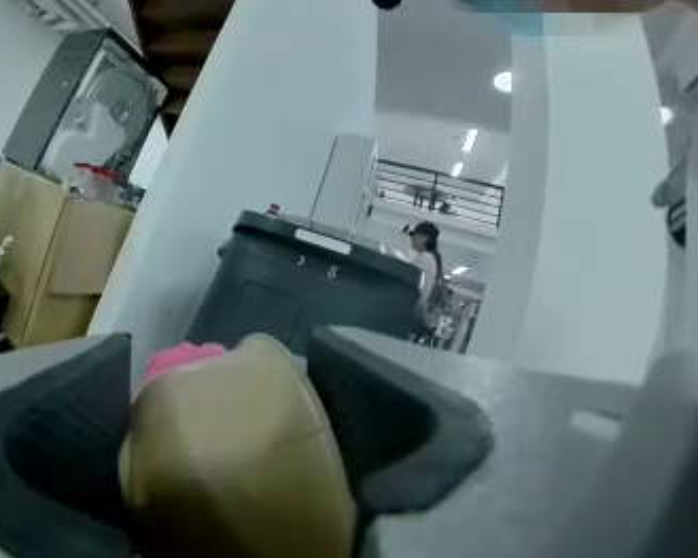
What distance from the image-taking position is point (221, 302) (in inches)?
31.90

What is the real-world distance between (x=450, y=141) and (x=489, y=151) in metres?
0.657

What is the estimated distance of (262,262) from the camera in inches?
31.55

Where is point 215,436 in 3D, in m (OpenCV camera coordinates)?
(-0.032, 0.044, 0.081)

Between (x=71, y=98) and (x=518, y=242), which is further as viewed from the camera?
(x=71, y=98)

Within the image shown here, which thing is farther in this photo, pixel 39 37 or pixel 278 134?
pixel 39 37

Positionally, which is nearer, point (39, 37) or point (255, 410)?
point (255, 410)

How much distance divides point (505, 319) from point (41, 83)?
6.909ft

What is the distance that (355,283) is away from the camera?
2.602ft

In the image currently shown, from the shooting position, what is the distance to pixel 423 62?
3732 mm

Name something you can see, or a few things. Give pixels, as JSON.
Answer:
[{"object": "tan bowl", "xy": [236, 491]}]

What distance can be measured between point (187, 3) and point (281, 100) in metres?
1.233

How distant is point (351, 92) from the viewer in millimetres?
2267

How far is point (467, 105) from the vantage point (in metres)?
4.426

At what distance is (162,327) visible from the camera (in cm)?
91.7

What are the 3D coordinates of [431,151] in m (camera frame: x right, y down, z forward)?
(1.615, -2.219, 5.862)

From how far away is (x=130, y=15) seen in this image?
4.631 ft

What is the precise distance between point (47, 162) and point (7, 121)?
198.0 centimetres
